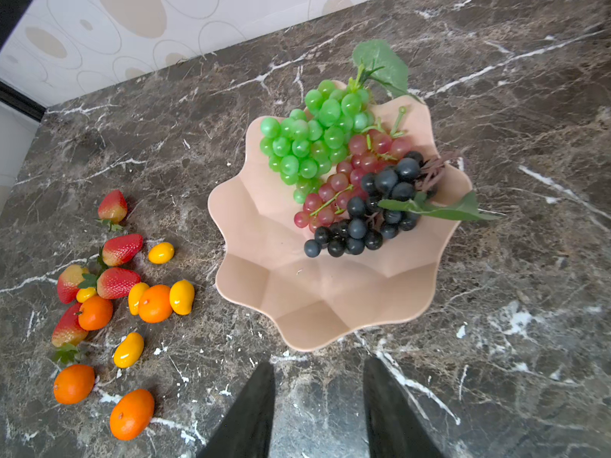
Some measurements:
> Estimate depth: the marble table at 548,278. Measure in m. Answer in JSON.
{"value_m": 0.214}
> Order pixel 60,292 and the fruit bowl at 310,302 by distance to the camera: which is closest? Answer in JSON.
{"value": "fruit bowl at 310,302"}
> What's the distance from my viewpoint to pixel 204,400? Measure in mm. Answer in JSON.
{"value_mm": 296}
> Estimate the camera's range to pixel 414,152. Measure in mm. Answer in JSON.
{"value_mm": 223}
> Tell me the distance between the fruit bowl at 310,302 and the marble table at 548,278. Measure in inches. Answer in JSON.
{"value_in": 8.4}
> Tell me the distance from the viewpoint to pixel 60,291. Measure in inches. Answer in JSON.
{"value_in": 15.8}
